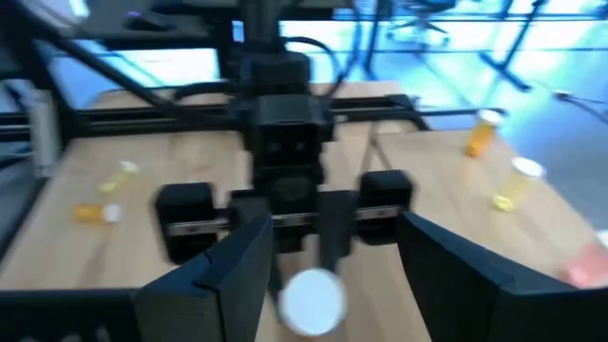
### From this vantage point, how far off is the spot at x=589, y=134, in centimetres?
Approximately 227.8cm.

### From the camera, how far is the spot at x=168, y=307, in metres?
Approximately 0.041m.

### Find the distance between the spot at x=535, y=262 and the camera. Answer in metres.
Approximately 0.309m.

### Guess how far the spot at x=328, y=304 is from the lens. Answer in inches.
Approximately 5.9in.

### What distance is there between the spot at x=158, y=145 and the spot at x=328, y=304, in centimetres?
Approximately 57.4cm.

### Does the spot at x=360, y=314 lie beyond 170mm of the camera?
Yes.

